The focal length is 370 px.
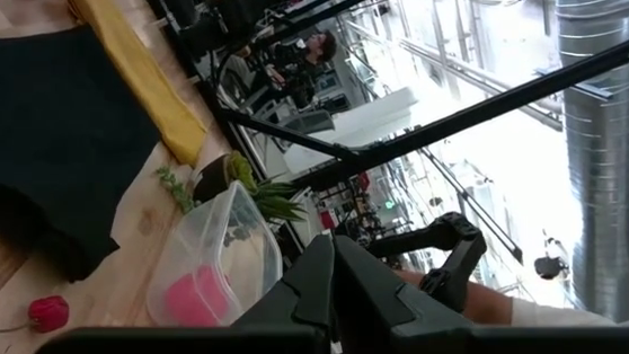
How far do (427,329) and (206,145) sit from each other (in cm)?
62.1

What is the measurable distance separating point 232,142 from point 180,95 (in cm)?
19.0

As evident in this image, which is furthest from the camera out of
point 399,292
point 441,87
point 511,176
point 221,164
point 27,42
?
point 441,87

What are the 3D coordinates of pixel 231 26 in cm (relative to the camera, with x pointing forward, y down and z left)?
(68.0, -27.8, 15.4)

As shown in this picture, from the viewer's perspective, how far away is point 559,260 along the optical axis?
349.0 centimetres

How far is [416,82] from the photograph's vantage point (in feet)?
13.950

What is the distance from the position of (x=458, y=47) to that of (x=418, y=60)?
0.428 m

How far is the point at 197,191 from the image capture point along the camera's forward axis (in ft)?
1.616

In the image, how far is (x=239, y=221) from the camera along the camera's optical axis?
1.464ft

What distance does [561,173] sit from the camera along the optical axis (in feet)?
10.096

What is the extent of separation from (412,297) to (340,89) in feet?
13.219

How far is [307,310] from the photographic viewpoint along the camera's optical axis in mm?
62

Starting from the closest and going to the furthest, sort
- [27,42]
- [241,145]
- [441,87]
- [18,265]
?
[18,265], [27,42], [241,145], [441,87]

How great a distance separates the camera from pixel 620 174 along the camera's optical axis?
2.486 m

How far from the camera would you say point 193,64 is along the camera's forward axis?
688mm

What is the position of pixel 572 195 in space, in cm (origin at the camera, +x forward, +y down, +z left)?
(282.6, 14.4, -196.9)

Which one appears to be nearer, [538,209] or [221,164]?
[221,164]

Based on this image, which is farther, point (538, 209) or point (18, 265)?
point (538, 209)

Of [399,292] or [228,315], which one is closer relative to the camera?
[399,292]

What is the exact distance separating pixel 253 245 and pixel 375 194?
12.994 feet

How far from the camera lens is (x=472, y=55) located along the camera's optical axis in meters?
3.936

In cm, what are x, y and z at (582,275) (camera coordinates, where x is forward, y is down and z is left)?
(306.9, 82.9, -224.2)

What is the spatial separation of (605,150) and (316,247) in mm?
3055
